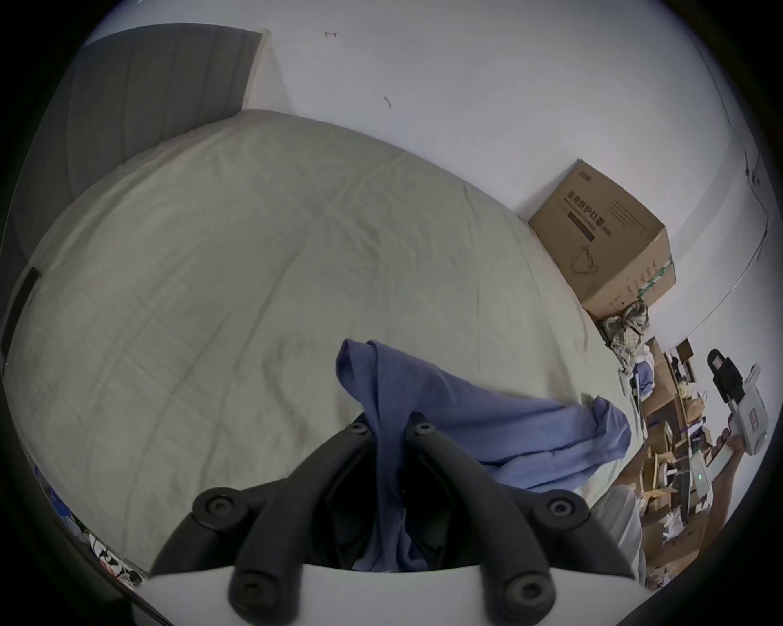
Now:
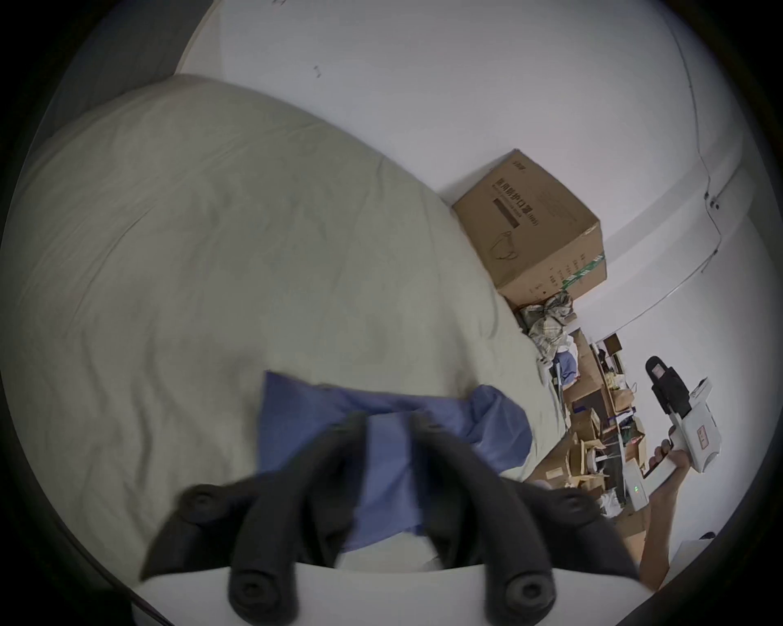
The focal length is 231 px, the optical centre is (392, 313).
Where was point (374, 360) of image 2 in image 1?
[516, 374]
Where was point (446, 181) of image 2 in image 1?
[521, 198]
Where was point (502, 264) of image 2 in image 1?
[584, 279]
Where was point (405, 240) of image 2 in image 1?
[510, 265]
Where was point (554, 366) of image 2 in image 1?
[634, 376]
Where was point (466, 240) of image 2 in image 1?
[548, 257]
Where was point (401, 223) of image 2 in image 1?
[502, 249]
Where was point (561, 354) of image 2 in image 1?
[639, 364]
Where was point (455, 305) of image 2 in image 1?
[556, 322]
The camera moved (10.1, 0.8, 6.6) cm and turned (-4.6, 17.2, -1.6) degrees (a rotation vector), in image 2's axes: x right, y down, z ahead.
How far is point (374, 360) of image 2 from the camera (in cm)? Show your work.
Match in image 1: (516, 374)
Lens distortion: too large to triangulate
Estimated depth: about 27.2 cm
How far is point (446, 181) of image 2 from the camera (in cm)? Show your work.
Match in image 1: (521, 198)
Lens distortion: too large to triangulate
Estimated depth: about 103.7 cm
